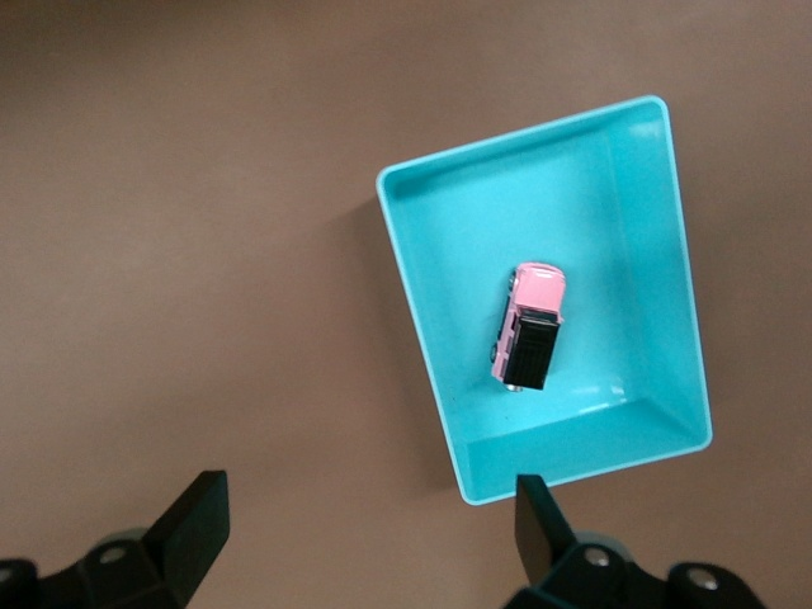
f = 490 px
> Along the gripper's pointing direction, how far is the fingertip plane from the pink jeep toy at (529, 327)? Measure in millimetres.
306 millimetres
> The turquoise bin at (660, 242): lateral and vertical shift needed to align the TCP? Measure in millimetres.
237 millimetres to the right and 84 millimetres up
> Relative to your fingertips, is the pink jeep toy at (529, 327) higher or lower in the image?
higher
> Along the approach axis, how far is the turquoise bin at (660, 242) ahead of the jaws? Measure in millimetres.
280 millimetres
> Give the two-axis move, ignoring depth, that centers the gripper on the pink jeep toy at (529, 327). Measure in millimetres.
128 millimetres to the right and 4 millimetres up
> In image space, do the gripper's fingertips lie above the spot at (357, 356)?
no
